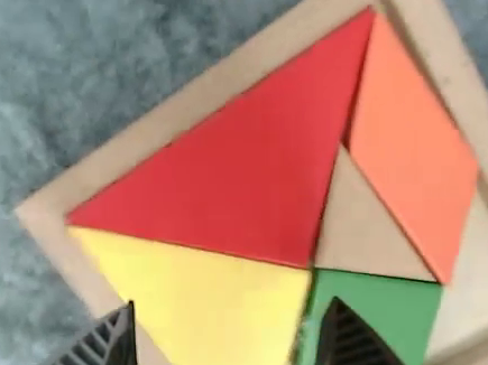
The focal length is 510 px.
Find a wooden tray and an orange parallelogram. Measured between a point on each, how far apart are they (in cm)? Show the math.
Wooden tray: at (38, 213), depth: about 12.8 cm
Orange parallelogram: at (410, 155), depth: about 12.4 cm
Difference across the image: about 9.2 cm
Depth difference = 12.8 - 12.4 = 0.4 cm
Total distance = sqrt(difference across the image^2 + depth difference^2) = sqrt(9.2^2 + 0.4^2) = 9.2 cm
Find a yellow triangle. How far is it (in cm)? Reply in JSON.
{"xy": [202, 318], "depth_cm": 14.0}
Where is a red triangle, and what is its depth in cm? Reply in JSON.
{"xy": [246, 178], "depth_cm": 12.6}
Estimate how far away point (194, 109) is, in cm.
11.9
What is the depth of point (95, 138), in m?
0.130
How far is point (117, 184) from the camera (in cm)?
12.7
